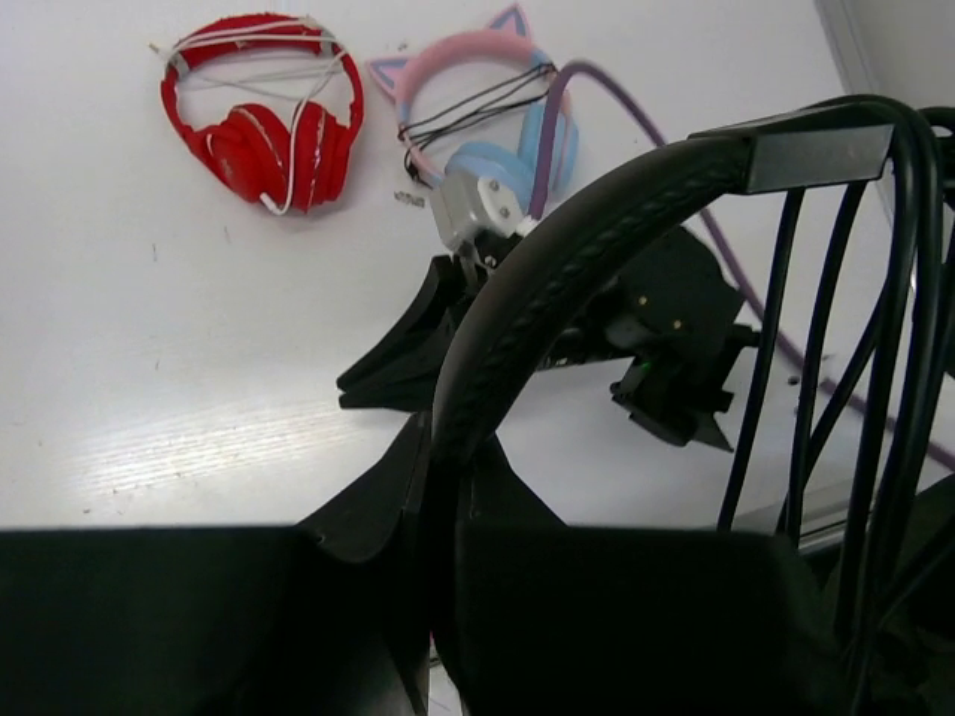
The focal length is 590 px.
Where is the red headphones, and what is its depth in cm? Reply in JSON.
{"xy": [249, 149], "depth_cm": 48.0}
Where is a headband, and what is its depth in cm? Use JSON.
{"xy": [184, 60], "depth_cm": 53.6}
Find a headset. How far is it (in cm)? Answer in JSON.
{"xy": [502, 41], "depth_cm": 58.8}
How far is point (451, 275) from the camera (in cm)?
33.4
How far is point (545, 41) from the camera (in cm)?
63.5
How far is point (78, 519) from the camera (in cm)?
48.2
